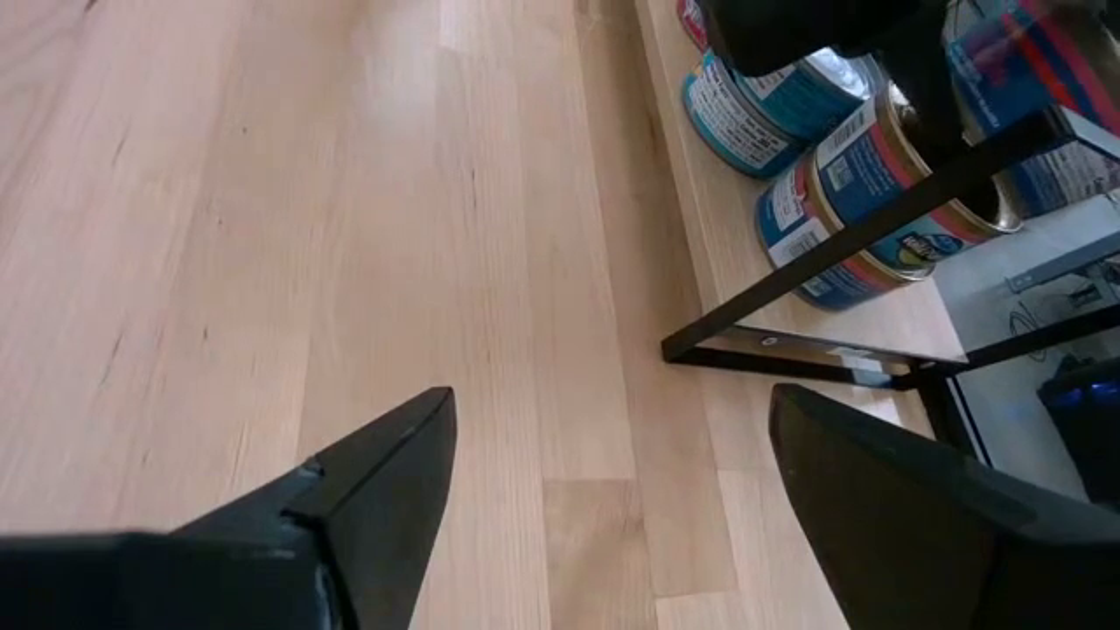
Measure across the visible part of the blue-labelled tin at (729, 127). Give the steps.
Actual span: about 2.9 cm
Opposite edges: (710, 147), (751, 106)
Span in the image = sqrt((751 - 710)^2 + (147 - 106)^2) = 58 px
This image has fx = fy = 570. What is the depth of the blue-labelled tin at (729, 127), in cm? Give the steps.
Distance = focal length * actual span / span in the image = 570 * 2.9 / 58 = 28.5 cm
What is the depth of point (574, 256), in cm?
29.3
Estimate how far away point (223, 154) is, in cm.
23.1
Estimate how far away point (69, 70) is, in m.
0.22
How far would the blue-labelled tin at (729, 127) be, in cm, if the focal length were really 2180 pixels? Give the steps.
Distance = focal length * actual span / span in the image = 2180 * 2.9 / 58 = 109.0 cm
